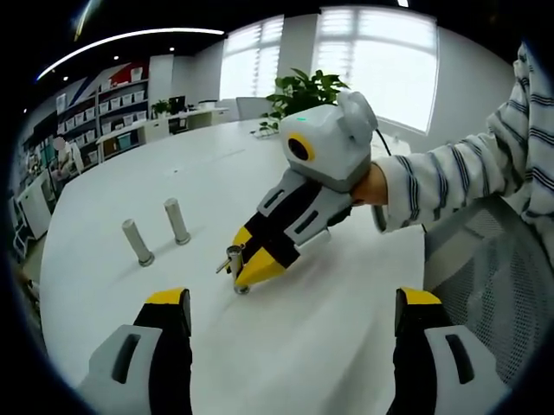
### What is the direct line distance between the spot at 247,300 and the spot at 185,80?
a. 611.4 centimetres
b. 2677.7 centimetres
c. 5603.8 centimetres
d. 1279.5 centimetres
a.

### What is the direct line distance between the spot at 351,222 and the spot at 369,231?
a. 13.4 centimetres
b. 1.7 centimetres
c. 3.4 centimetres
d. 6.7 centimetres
c.

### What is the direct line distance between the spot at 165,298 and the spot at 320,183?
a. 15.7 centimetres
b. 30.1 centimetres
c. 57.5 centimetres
a.

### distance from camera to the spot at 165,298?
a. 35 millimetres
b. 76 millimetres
b.

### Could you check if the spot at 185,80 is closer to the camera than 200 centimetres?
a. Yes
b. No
b.

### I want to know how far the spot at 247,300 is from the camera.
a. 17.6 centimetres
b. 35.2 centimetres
a.

